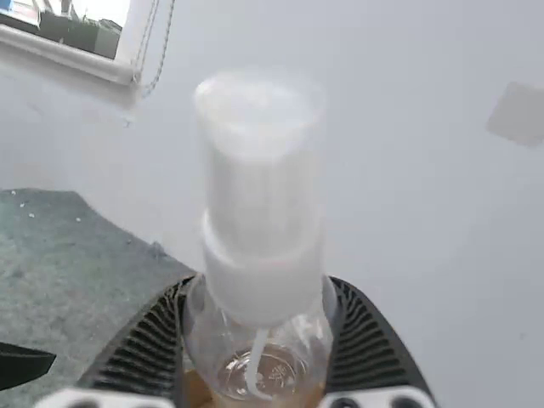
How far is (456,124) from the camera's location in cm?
47.1

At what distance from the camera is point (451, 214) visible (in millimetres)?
490

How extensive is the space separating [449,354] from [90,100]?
81.7 centimetres

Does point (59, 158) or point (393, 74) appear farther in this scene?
point (59, 158)

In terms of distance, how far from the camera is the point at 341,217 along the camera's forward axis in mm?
566

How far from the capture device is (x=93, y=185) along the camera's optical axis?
84.7 cm

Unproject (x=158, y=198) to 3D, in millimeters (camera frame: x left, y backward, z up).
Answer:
(237, -749, 12)

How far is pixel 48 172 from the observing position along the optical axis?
924 mm

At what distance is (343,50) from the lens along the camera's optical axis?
1.694ft

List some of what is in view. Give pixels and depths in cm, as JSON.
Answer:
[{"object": "white wall", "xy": [426, 213], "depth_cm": 50.5}]

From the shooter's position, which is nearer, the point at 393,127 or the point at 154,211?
the point at 393,127

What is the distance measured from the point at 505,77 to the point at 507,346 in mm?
324

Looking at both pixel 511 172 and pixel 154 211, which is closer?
pixel 511 172

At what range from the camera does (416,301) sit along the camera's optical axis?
20.89 inches

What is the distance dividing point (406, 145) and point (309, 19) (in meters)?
0.222

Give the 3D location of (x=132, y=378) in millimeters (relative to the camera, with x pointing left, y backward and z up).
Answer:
(32, -83, -37)

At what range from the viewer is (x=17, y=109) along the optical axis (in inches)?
37.76

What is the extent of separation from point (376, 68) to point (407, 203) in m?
0.183
